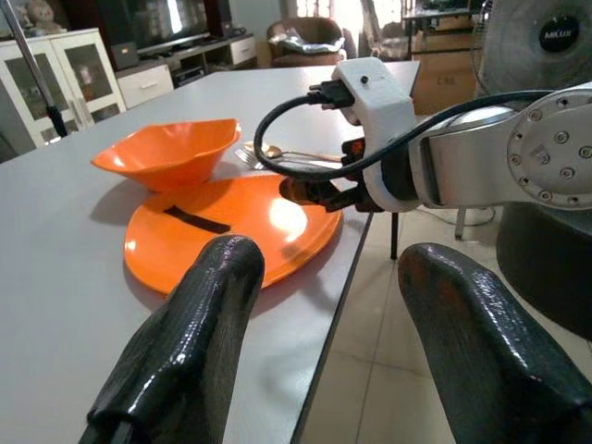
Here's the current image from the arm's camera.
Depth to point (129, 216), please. around 436 mm
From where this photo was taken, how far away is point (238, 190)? around 454 mm
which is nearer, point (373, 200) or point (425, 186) point (425, 186)
